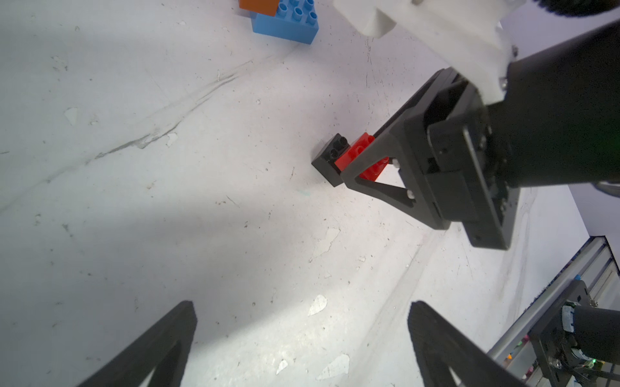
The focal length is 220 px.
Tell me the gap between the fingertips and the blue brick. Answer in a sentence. The distance from the fingertips to the blue brick is 231 millimetres.
